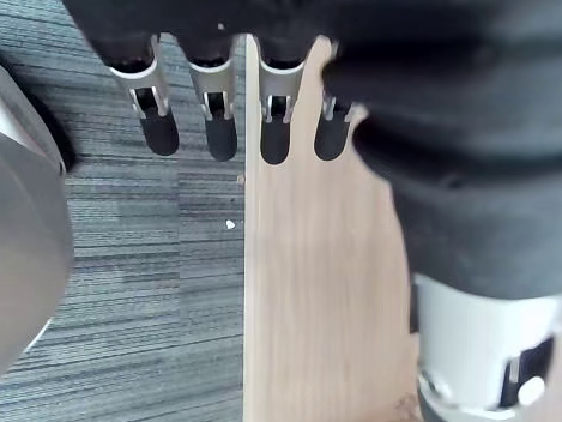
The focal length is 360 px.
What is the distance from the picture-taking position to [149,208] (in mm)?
570

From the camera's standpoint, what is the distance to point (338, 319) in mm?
672

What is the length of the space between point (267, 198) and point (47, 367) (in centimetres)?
41.6

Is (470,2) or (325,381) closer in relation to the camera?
(470,2)

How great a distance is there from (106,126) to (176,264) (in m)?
0.239

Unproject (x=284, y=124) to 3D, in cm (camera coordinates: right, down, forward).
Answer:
(0.2, -3.7, 15.7)

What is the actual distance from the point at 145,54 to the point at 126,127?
497mm

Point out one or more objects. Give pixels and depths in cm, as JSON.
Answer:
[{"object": "wooden cabinet panel", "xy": [316, 319], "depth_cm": 65.2}]

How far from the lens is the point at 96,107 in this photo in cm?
52.9

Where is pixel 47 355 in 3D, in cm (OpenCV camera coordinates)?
(-34.2, 21.1, 51.6)

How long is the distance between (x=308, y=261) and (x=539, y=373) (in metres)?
0.587

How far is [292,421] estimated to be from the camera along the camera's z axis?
644 mm

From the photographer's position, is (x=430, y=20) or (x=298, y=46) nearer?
(x=430, y=20)

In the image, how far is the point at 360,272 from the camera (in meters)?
0.689

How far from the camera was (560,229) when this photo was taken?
0.141ft

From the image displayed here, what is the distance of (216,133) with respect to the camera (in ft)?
0.516

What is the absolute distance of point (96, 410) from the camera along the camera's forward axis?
55.0 centimetres

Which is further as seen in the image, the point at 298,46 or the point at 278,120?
the point at 278,120
